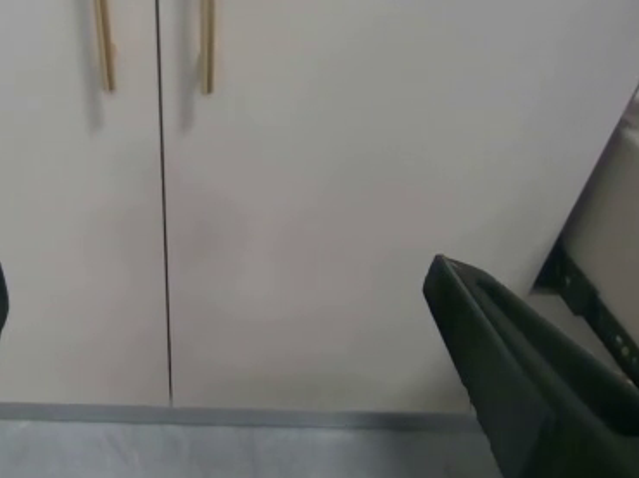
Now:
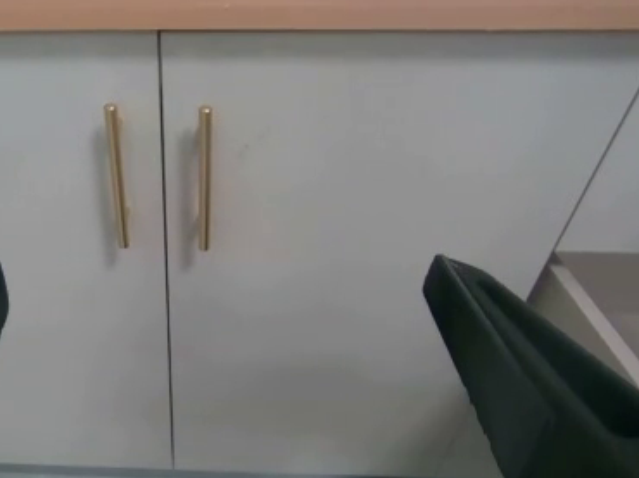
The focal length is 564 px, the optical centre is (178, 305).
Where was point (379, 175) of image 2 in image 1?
out of view
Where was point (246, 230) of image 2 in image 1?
[257, 74]
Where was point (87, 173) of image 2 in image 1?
out of view
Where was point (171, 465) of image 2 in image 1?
[169, 403]
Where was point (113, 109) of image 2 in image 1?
out of view
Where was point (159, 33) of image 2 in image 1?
out of view
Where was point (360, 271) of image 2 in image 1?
[392, 133]
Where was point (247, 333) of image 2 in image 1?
[257, 222]
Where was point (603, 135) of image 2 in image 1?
out of view
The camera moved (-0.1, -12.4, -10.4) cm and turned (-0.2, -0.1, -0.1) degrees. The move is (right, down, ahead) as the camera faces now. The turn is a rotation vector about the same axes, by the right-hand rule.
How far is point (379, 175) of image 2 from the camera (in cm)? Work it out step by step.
Match in image 1: out of view, so can't triangulate
Depth by eye ~ 54.0 cm
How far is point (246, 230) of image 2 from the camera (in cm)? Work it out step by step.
Match in image 1: (257, 74)
Lens distortion: small
With the camera's turn undone = (257, 74) rotated by (0.2, 0.1, 0.1) degrees = (259, 72)
Shift in y = 72 - 230 = -158 px
Pixels from centre = 72 - 305 = -233 px
Depth = (focal length * move down - pixels from centre * move ahead) / shift = (564 * (-12.4) - (-233) * (-10.4)) / (-158) = (-6993.6 - 2423.2) / (-158) = -9416.8 / (-158) = 59.6 cm
